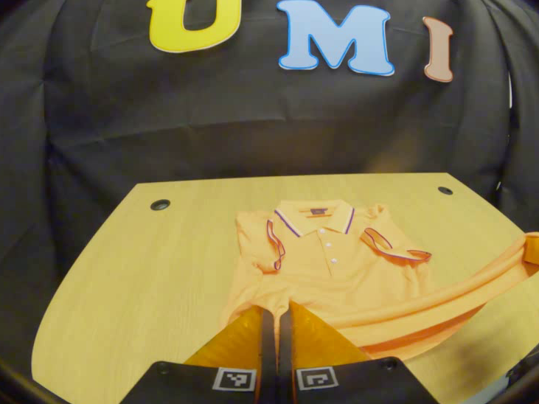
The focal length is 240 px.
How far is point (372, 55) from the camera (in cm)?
56.3
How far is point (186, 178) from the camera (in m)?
0.772
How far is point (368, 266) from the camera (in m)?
0.380
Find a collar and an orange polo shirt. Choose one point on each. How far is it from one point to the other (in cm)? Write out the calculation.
Collar: at (302, 225), depth ≈ 49.8 cm
Orange polo shirt: at (329, 256), depth ≈ 41.3 cm
Offset in the image plane ≈ 7.0 cm
Depth offset = 49.8 - 41.3 = 8.5 cm
Distance = sqrt(offset in the image plane^2 + depth offset^2) = sqrt(7.0^2 + 8.5^2) = 11.0 cm
